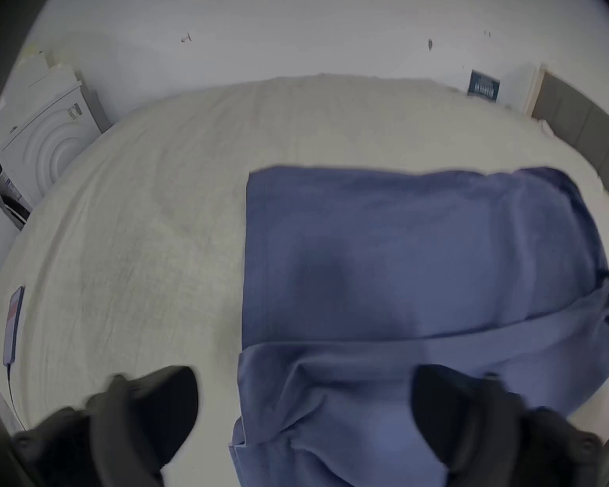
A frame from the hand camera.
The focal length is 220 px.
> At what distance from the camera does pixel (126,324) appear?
Approx. 163 mm.
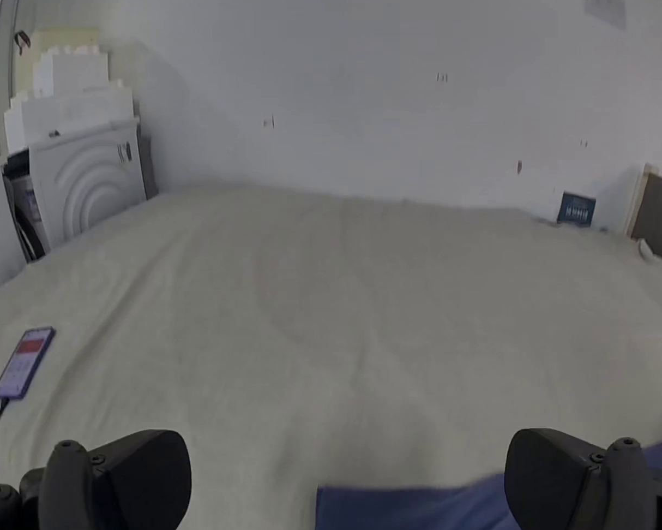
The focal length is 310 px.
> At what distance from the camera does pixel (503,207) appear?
Approx. 1095 mm.
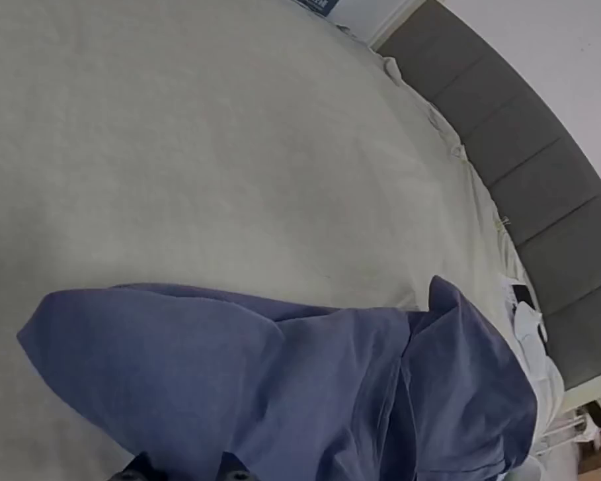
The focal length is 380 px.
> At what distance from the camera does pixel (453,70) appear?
Approx. 984 mm.
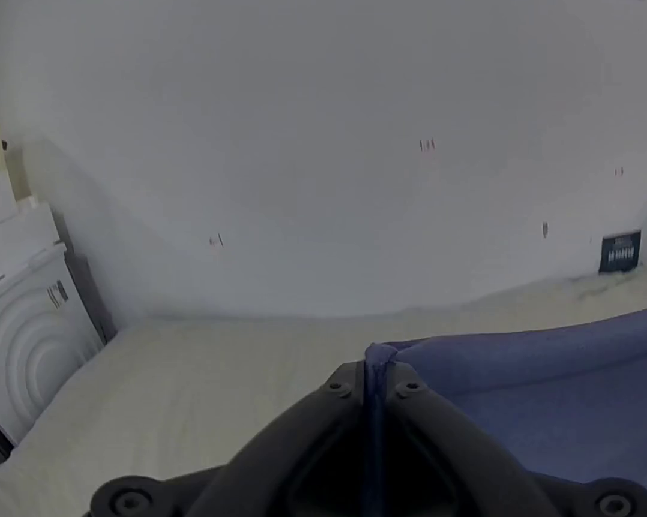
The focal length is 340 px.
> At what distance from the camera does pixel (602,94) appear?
Approx. 650 mm.
